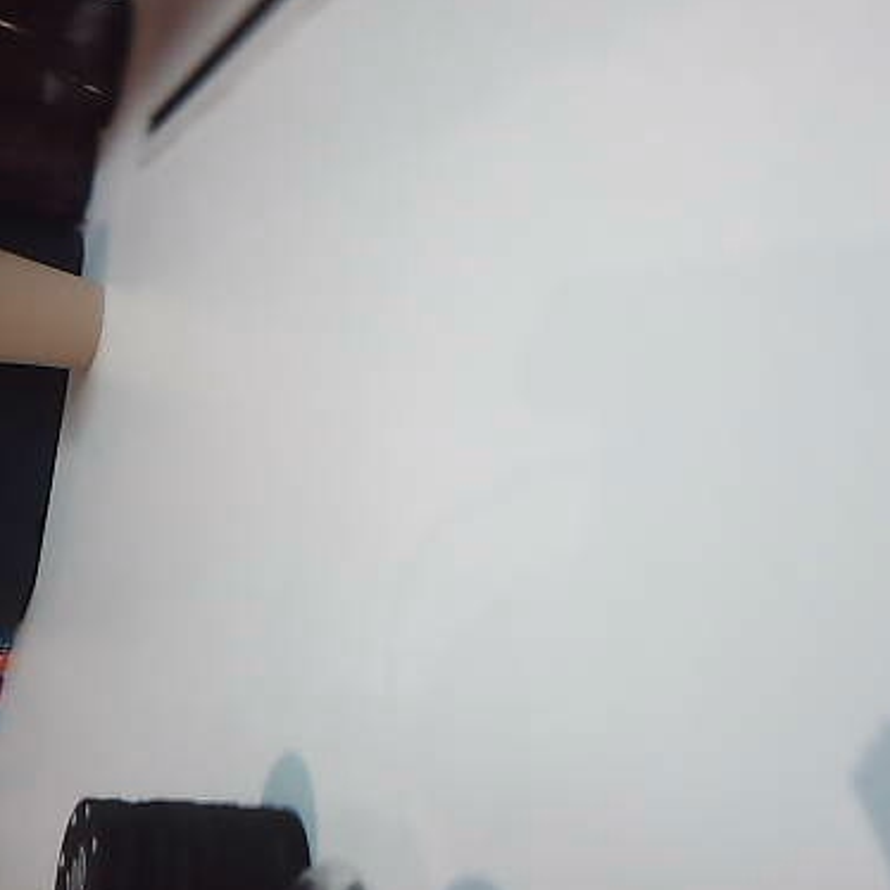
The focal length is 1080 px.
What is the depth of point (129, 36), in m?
0.678
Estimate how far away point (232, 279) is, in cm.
41.3
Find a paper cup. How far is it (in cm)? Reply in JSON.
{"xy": [10, 293], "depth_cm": 59.5}
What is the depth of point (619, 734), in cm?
18.0
